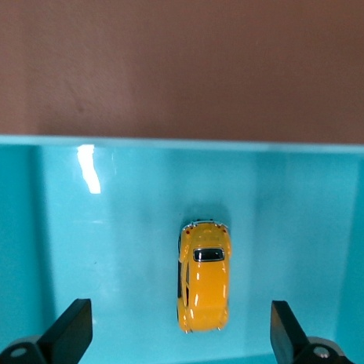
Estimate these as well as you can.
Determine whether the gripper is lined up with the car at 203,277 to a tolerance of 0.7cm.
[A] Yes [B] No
[B] No
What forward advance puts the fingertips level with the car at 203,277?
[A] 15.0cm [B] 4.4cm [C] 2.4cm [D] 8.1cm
[D] 8.1cm
